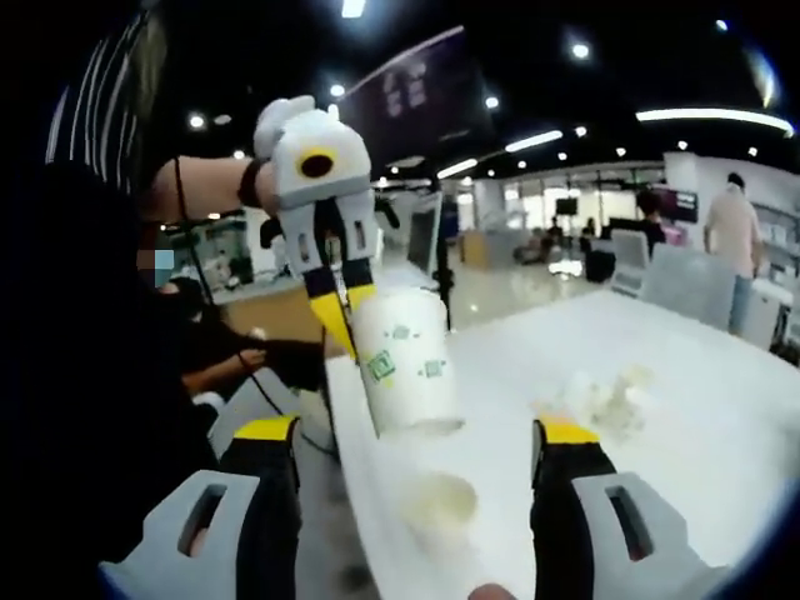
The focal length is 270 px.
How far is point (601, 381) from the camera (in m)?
0.439
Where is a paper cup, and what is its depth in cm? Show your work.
Pixel: (398, 324)
Edges: (362, 370), (448, 357)
Span in pixels = √((448 − 362)² + (370 − 357)²) = 87 px
Actual span ≈ 5.1 cm
Depth = focal length × actual span ÷ span in pixels = 270 × 5.1 ÷ 87 = 15.8 cm
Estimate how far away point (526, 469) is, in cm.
29.4
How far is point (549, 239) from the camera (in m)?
4.604
